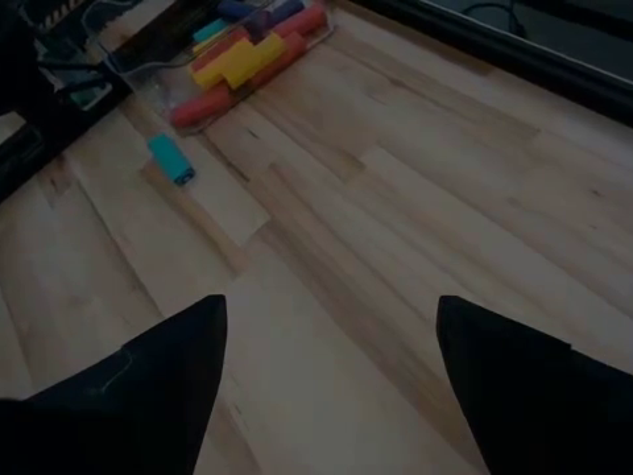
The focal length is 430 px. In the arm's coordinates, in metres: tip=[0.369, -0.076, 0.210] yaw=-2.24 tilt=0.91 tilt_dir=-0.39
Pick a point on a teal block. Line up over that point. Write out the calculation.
Teal block: pixel (176, 165)
Spot straight below the gripper: (421, 414)
Offset right in the image ≈ -0.218 m
Offset up in the image ≈ 0.255 m
Image right, in the arm's axes = (cos(yaw), sin(yaw)) = (cos(-2.24), sin(-2.24)) = (-0.620, -0.784)
Image up, in the arm's axes = (-sin(yaw), cos(yaw)) = (0.784, -0.620)
Move = offset right * image right + offset up * image up = -0.218 * (-0.620, -0.784) + 0.255 * (0.784, -0.620) = (0.335, 0.013) m
New position = tip + move = (0.369, -0.076) + (0.335, 0.013) = (0.704, -0.063) m
Length of the move = sqrt(0.335^2 + 0.013^2) = 0.335 m
Lined up to begin with (within 0.02 m)? 0.335 >= 0.02, so no
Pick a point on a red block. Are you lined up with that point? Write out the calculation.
Red block: pixel (214, 103)
Spot straight below the gripper: (421, 414)
Offset right in the image ≈ -0.179 m
Offset up in the image ≈ 0.329 m
Image right, in the arm's axes = (cos(yaw), sin(yaw)) = (cos(-2.24), sin(-2.24)) = (-0.620, -0.784)
Image up, in the arm's axes = (-sin(yaw), cos(yaw)) = (0.784, -0.620)
Move = offset right * image right + offset up * image up = -0.179 * (-0.620, -0.784) + 0.329 * (0.784, -0.620) = (0.369, -0.064) m
New position = tip + move = (0.369, -0.076) + (0.369, -0.064) = (0.738, -0.140) m
Length of the move = sqrt(0.369^2 + (-0.064)^2) = 0.375 m
Lined up (within 0.02 m)? 0.375 >= 0.02, so no
